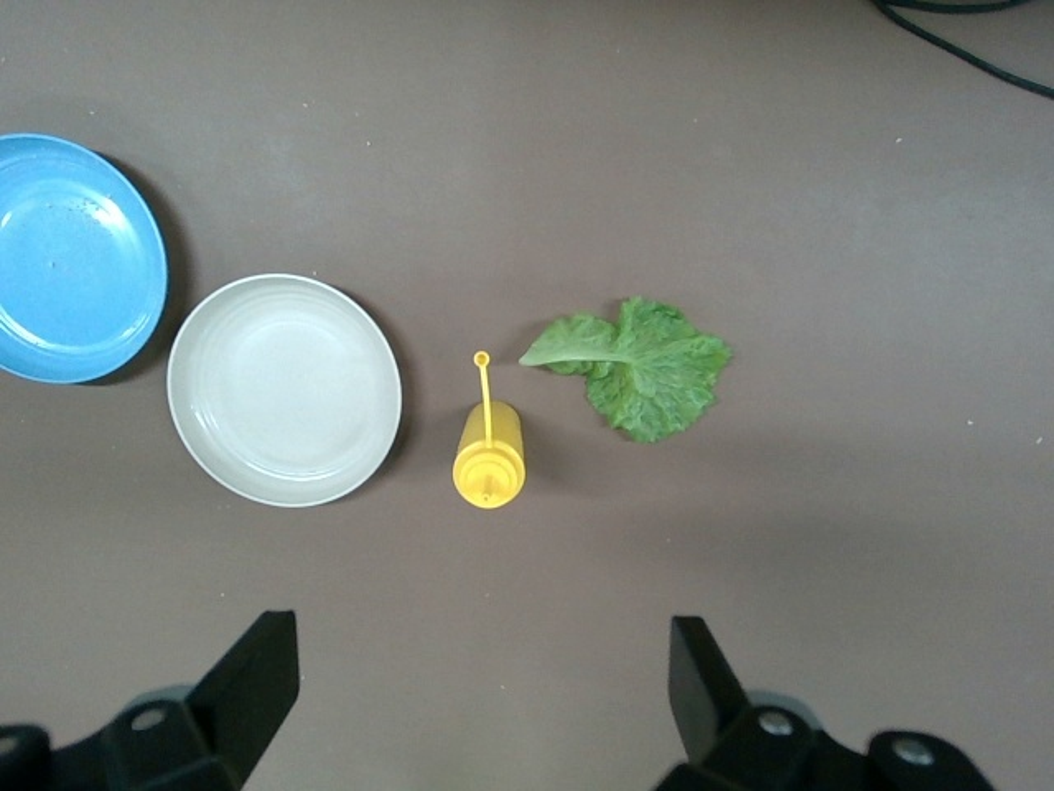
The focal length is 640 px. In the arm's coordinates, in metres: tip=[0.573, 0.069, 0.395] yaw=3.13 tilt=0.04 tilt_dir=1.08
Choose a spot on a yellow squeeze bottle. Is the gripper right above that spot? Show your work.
Yellow squeeze bottle: at (488, 462)
Going straight down, the gripper lands at: (523, 396)
Error right in the image ≈ -0.020 m
Error up in the image ≈ -0.019 m
Image right, in the arm's axes = (cos(yaw), sin(yaw)) = (cos(3.13), sin(3.13)) = (-1.000, 0.012)
Image up, in the arm's axes = (-sin(yaw), cos(yaw)) = (-0.012, -1.000)
Move = error right · image right + error up · image up = -0.020 · (-1.000, 0.012) + (-0.019) · (-0.012, -1.000) = (0.020, 0.019) m
New position = tip + move = (0.573, 0.069) + (0.020, 0.019) = (0.593, 0.088) m
Distance to move = √(0.020² + 0.019²) = 0.028 m
Lined up (within 0.02 m)? 0.028 ≥ 0.02, so no
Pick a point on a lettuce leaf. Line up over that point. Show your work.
Lettuce leaf: at (649, 366)
Going straight down, the gripper lands at: (523, 396)
Error right in the image ≈ 0.106 m
Error up in the image ≈ 0.027 m
Image right, in the arm's axes = (cos(yaw), sin(yaw)) = (cos(3.13), sin(3.13)) = (-1.000, 0.012)
Image up, in the arm's axes = (-sin(yaw), cos(yaw)) = (-0.012, -1.000)
Move = error right · image right + error up · image up = 0.106 · (-1.000, 0.012) + 0.027 · (-0.012, -1.000) = (-0.106, -0.026) m
New position = tip + move = (0.573, 0.069) + (-0.106, -0.026) = (0.467, 0.043) m
Distance to move = √((-0.106)² + (-0.026)²) = 0.109 m
Lined up before the move (within 0.02 m)? 0.109 ≥ 0.02, so no
